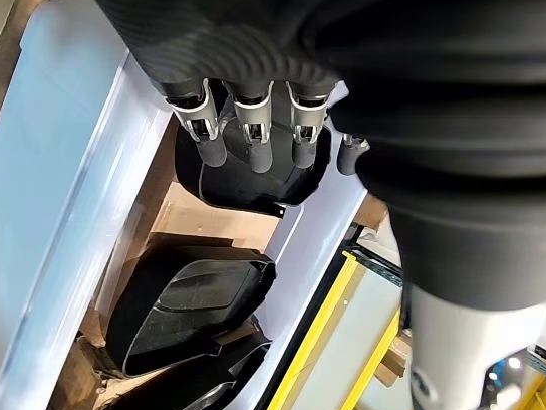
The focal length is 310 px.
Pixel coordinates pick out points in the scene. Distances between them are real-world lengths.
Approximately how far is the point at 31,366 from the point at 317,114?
8.61 inches

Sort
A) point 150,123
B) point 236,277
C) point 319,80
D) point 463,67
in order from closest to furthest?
point 463,67 → point 319,80 → point 150,123 → point 236,277

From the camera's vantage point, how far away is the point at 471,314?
2.33 inches

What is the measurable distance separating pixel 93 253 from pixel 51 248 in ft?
0.083

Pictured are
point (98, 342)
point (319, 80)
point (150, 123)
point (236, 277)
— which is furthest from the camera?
point (236, 277)

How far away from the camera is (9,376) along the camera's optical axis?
0.185 meters

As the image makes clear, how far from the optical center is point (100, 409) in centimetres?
30.4

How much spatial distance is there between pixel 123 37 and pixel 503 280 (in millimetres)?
103

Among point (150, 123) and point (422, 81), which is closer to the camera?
point (422, 81)

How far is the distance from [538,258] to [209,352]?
0.419 metres

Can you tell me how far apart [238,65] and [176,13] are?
0.067ft

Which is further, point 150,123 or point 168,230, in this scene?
point 168,230

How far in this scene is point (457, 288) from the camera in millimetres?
59

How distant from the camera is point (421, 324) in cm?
6.9

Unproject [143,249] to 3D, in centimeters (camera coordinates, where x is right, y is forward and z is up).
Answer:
(-13.1, 31.4, -4.5)

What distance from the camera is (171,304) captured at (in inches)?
13.50

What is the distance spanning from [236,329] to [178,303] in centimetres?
14.3

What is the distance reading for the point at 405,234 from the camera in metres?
0.064

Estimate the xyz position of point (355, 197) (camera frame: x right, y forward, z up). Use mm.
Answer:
(123, 470, 10)

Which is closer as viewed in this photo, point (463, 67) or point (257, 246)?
point (463, 67)

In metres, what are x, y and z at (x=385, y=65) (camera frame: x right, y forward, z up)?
(0.018, 0.053, 0.022)

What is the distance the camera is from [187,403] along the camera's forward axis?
345 millimetres

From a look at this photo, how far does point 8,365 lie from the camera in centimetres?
18.6
